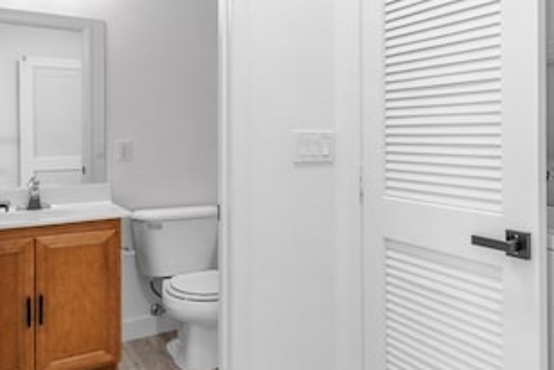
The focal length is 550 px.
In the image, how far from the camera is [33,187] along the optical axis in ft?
10.4

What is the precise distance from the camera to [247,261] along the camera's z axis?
1.92 metres

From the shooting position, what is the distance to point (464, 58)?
4.73 feet

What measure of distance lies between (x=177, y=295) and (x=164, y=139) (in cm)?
106

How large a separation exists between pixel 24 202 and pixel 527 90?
109 inches

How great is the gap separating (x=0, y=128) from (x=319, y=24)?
205 cm

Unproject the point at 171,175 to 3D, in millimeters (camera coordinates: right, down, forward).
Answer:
(-622, -72, 3573)

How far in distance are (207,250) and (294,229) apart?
4.80 feet

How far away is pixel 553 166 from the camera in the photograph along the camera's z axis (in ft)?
5.81

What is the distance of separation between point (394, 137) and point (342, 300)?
26.8 inches

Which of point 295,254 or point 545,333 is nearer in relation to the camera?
point 545,333

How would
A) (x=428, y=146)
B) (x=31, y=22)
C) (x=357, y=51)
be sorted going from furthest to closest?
(x=31, y=22) → (x=357, y=51) → (x=428, y=146)

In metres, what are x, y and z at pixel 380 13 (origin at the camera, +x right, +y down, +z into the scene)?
(0.34, -0.57, 1.76)

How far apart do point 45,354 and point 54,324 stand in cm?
13

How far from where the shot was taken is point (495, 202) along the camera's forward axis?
1.38 meters

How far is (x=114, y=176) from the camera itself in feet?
11.2

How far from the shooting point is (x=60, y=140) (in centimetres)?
333

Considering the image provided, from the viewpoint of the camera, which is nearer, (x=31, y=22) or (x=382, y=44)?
(x=382, y=44)

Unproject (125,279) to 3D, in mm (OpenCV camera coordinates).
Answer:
(-856, 539, 3493)

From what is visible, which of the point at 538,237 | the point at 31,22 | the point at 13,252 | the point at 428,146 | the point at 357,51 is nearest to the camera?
the point at 538,237

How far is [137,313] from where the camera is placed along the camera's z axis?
354 centimetres

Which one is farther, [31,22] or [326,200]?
[31,22]

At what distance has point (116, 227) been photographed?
292 cm
